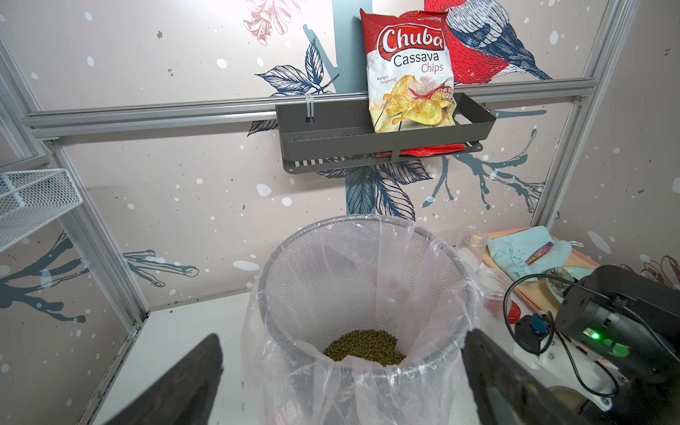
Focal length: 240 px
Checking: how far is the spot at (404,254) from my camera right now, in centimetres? 34.7 cm
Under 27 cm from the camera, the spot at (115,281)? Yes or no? no
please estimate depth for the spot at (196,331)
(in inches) 20.7 in
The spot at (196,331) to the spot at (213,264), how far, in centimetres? 14.8 cm
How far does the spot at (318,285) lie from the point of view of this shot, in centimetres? 38.7 cm
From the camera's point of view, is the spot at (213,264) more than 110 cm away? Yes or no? no
